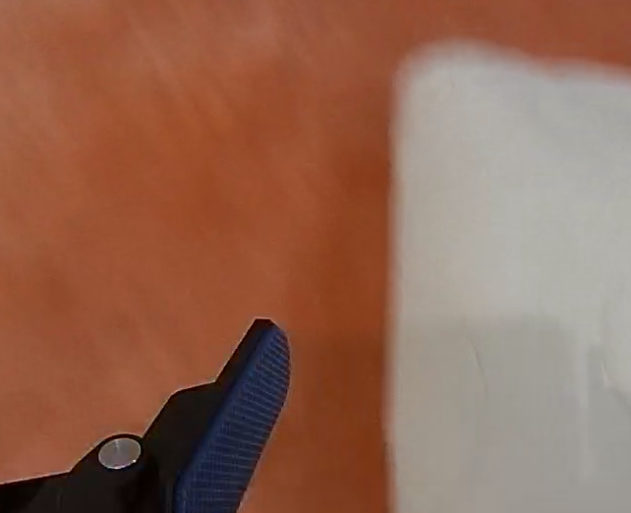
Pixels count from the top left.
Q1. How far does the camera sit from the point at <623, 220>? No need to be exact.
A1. 22 centimeters

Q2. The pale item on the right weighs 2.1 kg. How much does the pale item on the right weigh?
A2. It weighs 2.1 kg.

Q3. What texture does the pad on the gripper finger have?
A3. The pad has a ribbed texture with fine ridges.

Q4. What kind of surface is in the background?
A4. It is a blurry orange-brown surface with soft, lighter streaks.

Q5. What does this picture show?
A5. A black gripper finger with a blue pad reaches in over an orange-brown surface, with a blurry whitish item on the right.

